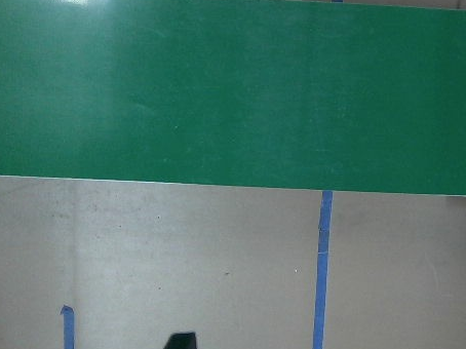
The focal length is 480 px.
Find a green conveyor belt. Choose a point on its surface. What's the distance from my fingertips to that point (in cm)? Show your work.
Where the fingertips would meet: at (338, 339), depth ≈ 16.0 cm
Green conveyor belt: at (100, 84), depth ≈ 37.4 cm
Forward = object depth - fingertip depth = 37.4 - 16.0 = 21.4 cm
Right of the fingertips ≈ -17.2 cm
Down from the fingertips ≈ -12.3 cm
Total distance = √(forward² + right² + down²) = √(21.4² + (-17.2)² + (-12.3)²) = 30.1 cm
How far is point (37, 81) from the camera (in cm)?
37.2
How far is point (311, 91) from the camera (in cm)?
37.9
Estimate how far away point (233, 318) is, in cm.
47.5
